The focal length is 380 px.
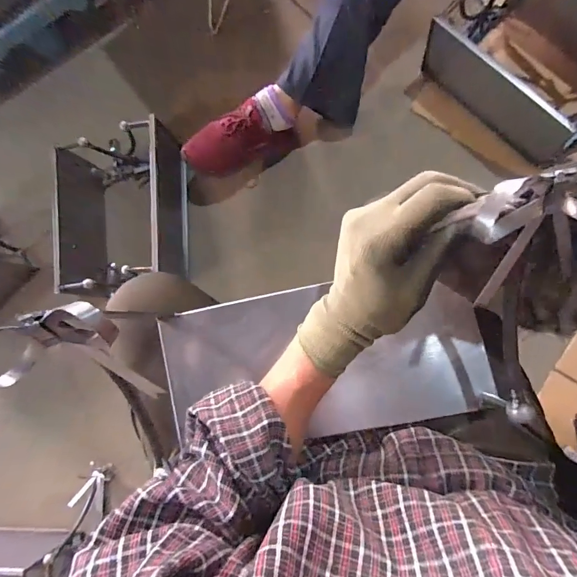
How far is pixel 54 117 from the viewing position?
112.0 cm

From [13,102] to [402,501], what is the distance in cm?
129.5

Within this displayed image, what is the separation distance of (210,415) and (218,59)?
918 millimetres

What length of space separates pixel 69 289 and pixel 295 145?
1.868 ft

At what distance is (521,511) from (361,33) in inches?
29.46

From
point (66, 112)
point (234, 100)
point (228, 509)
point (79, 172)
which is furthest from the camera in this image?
point (66, 112)

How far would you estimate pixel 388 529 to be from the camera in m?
0.258

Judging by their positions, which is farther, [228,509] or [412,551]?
[228,509]

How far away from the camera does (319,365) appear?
29.2 centimetres

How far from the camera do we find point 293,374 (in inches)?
12.00

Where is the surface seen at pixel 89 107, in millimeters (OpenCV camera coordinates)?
(-589, -536, 1149)

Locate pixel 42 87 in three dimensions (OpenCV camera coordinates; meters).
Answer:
(-0.677, -0.553, 1.070)

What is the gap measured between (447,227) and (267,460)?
0.211m

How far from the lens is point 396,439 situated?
34.8 cm

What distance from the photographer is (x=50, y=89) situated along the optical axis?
42.70 inches

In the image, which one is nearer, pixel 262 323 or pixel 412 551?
pixel 412 551

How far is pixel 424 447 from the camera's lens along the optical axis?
0.329 metres

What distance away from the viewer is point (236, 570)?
22.6cm

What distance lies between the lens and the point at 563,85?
30.34 inches

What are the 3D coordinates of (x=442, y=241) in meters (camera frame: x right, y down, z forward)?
(0.091, -0.027, 0.222)

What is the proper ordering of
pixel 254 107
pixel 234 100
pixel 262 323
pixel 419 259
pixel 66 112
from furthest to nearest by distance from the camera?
pixel 66 112 → pixel 234 100 → pixel 254 107 → pixel 262 323 → pixel 419 259

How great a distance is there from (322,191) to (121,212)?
0.491 meters
